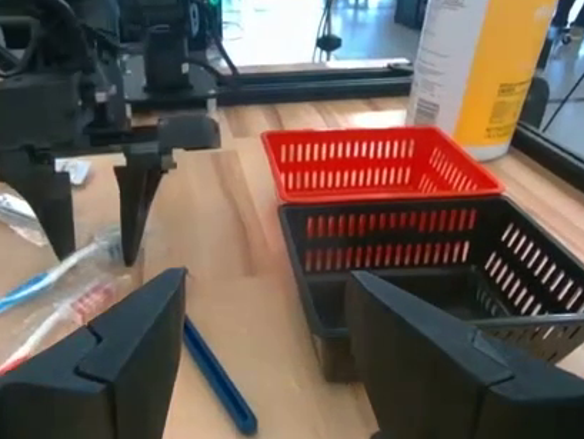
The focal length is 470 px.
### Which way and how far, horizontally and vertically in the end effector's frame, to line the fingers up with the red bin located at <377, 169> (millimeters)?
right: 117 / down: 55

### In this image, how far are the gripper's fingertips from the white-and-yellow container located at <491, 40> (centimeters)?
40.1

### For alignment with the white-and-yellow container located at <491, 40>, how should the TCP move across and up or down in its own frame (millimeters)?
right: 216 / up: 51

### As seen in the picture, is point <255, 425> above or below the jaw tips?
below

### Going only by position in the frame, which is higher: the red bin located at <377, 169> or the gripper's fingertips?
the red bin located at <377, 169>

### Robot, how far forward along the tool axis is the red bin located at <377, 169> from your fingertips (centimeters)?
29.9

